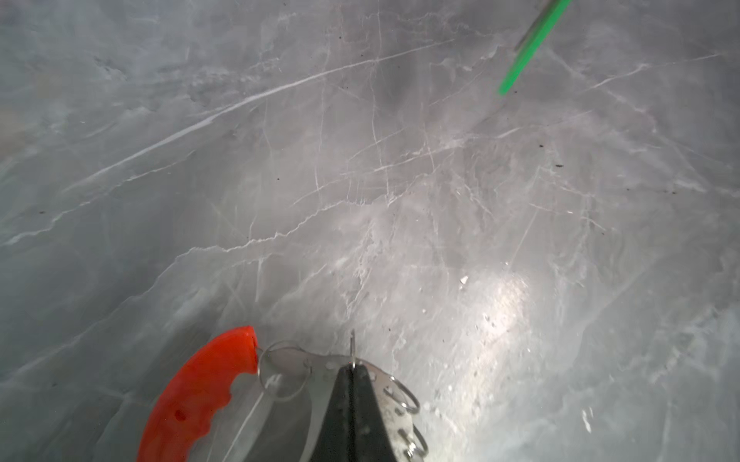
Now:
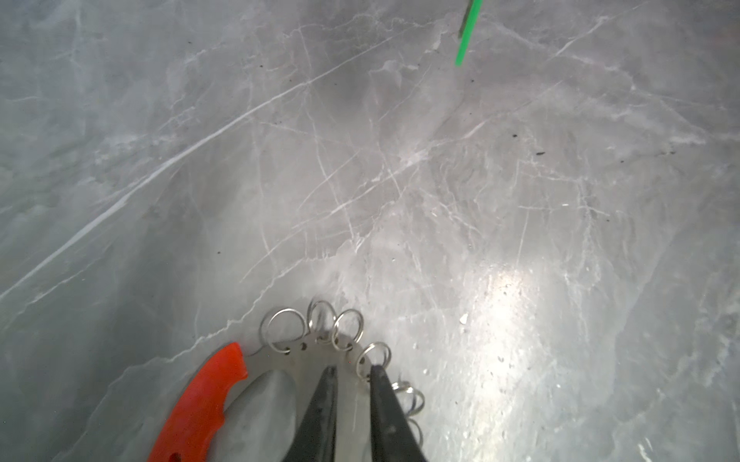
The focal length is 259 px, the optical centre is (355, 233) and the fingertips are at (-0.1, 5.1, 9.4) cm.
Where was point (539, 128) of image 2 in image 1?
[563, 145]
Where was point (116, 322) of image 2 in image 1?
[189, 211]
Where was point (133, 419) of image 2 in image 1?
[191, 286]
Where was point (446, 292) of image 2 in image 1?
[454, 256]
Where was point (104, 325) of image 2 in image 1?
[180, 211]
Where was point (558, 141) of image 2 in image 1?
[577, 159]
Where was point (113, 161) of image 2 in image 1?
[206, 87]
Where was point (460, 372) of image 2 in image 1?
[452, 319]
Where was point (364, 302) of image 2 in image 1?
[386, 246]
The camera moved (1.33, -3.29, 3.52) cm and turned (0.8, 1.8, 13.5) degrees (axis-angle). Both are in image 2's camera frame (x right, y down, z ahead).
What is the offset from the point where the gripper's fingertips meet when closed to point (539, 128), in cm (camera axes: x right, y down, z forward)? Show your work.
Match in image 1: (563, 145)
Lens distortion: small
Corrected for the turn = (563, 145) rotated by (-0.8, -1.8, -13.5) degrees = (524, 107)
Disparity in y = 107 − 128 = -21 px
Pixels from centre = 107 − 233 = -126 px
Depth = (focal length × move down − pixels from centre × move ahead) ÷ disparity = (259 × (-3.29) − (-126) × 3.52) ÷ (-21) = (-852.11 − (-443.52)) ÷ (-21) = -408.59 ÷ (-21) = 19.5 cm
Right of the camera ≈ 14.0 cm
Down from the camera ≈ -7.4 cm
Offset = (right, down, depth) − fingertips = (14.0, -7.4, 19.5) − (-0.1, 5.1, 9.4) = (14.1, -12.5, 10.1) cm
Would the fingertips close on that exact spot? no
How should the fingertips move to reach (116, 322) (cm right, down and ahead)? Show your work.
Match in image 1: (189, 211)
Lens distortion: small, but non-square pixels can throw off triangulation
Depth ≈ 15.8 cm
Right of the camera ≈ -14.6 cm
Down from the camera ≈ 5.0 cm
Offset = (right, down, depth) − fingertips = (-14.6, 5.0, 15.8) − (-0.1, 5.1, 9.4) = (-14.5, -0.1, 6.4) cm
Would the fingertips close on that exact spot? no
